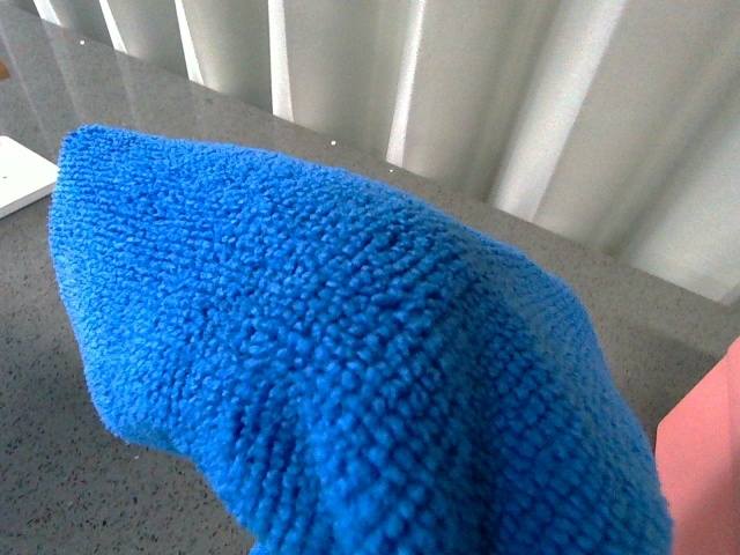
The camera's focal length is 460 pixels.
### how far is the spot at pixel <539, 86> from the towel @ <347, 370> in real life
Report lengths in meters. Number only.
0.442

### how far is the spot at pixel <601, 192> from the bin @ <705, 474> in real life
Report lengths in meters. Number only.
0.292

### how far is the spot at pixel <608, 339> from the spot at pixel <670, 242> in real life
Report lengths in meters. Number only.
0.140

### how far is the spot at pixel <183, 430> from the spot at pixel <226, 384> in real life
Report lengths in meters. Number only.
0.012

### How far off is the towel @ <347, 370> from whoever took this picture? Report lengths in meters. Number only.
0.062

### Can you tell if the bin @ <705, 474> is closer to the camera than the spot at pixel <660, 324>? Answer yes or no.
yes

